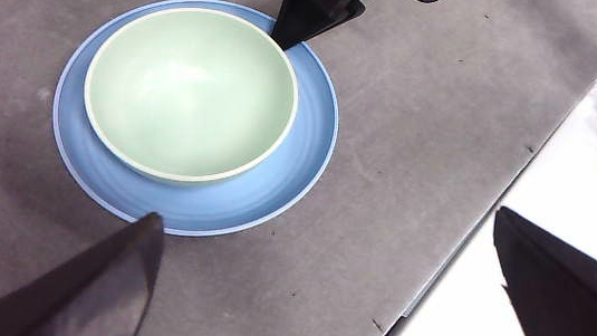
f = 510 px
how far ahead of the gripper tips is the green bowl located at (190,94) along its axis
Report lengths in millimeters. I'd say 270 millimeters.
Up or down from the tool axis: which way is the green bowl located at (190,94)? In the end effector's frame, the vertical direction toward the green bowl located at (190,94) is down.
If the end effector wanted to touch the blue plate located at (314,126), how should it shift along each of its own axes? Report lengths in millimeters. Shift 15 millimeters to the left, 89 millimeters down and 266 millimeters forward.
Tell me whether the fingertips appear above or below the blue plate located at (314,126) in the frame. In the frame, the fingertips are below the blue plate located at (314,126).
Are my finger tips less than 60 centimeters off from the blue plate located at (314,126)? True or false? True
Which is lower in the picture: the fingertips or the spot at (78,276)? The spot at (78,276) is lower in the picture.
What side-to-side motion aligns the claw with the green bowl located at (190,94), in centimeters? Approximately 11.2 centimeters to the left.
